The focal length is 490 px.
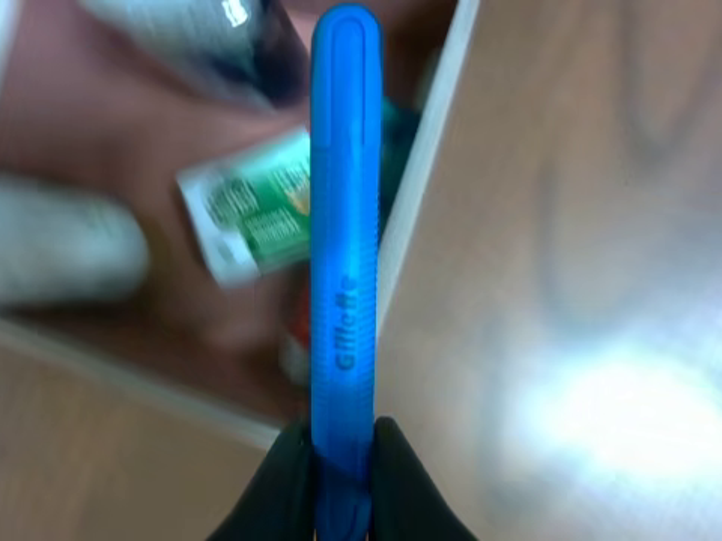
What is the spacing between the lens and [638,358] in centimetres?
24.9

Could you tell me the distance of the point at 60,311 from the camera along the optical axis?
251 mm

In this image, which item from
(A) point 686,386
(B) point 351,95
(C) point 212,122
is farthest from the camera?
(C) point 212,122

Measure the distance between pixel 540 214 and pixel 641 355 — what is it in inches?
3.35

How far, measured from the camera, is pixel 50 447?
28.7 cm

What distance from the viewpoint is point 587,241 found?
0.252 meters

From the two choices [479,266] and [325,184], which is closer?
[325,184]

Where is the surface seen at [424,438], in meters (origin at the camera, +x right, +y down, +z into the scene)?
(0.033, 0.089, 0.261)

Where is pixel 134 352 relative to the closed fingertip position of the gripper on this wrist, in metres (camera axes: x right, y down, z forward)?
(-0.105, 0.007, 0.140)

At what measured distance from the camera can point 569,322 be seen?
0.829 ft

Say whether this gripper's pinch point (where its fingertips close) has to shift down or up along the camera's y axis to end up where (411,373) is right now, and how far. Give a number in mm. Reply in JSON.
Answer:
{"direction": "down", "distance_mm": 21}

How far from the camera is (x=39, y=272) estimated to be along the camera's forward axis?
7.42 inches

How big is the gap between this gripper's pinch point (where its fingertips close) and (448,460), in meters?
0.185

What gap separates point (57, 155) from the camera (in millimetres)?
252

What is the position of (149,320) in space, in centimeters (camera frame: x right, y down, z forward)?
(-12.4, 2.9, 27.8)

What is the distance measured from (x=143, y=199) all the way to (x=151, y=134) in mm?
38

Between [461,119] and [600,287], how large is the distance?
111 millimetres

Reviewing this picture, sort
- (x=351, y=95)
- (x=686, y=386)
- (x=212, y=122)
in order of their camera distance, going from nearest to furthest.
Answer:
(x=351, y=95) → (x=686, y=386) → (x=212, y=122)

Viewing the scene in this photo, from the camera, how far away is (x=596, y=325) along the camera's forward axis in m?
0.251

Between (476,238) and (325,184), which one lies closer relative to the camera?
(325,184)

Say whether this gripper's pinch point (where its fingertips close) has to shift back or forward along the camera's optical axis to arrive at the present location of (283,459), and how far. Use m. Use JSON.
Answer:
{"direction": "back", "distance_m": 0.018}

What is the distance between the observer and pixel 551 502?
0.831ft

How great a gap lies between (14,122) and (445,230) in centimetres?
21.8

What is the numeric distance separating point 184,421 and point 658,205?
277 millimetres

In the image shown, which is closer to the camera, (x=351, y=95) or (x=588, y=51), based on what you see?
(x=351, y=95)

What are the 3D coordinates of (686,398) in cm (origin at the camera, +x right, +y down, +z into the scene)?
(15.8, 6.3, 24.6)

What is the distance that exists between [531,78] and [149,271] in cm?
23.4
